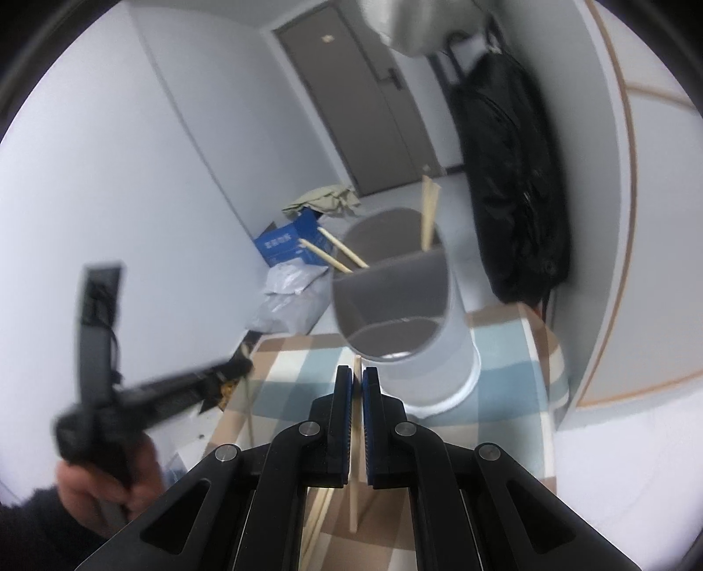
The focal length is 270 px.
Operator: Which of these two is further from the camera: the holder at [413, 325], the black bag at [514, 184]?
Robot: Farther: the black bag
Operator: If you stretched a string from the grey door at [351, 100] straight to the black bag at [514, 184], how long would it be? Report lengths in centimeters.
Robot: It comes to 220.5 cm.
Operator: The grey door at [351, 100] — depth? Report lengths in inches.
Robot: About 71.4 in.
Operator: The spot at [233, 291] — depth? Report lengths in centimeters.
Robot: It's roughly 119.1 cm from the lens.
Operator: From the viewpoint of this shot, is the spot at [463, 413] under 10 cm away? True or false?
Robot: false
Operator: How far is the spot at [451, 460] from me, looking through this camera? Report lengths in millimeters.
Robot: It's roughly 63 mm from the lens.
